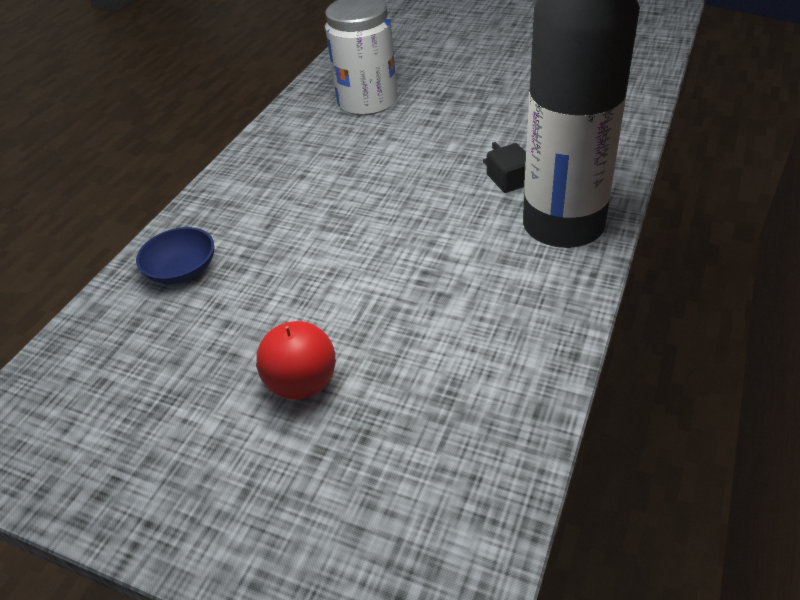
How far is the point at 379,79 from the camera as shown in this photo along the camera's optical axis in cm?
92.4

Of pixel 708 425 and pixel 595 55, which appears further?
pixel 708 425

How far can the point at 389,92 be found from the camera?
94.7cm

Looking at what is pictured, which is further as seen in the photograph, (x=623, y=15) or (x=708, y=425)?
(x=708, y=425)

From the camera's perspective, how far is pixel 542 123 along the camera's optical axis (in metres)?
0.655

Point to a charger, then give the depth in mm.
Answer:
(506,166), 792 mm

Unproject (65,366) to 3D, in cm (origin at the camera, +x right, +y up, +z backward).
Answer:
(-31.9, -6.3, -67.6)

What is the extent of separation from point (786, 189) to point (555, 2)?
1.056 metres

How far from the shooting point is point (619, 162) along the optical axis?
83.8 centimetres

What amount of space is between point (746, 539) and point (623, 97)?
0.702 metres

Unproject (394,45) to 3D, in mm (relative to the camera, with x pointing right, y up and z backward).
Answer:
(-9, 396, -1103)

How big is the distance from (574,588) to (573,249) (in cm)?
64.9

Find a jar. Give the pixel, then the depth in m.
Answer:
(361, 55), 0.894 m

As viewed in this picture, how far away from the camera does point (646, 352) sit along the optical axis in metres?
1.452

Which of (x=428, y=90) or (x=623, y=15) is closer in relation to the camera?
(x=623, y=15)

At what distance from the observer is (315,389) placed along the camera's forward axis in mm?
601

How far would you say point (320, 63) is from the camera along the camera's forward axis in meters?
1.080

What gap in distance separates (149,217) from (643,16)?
1.352 metres

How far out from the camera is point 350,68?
90.8 centimetres
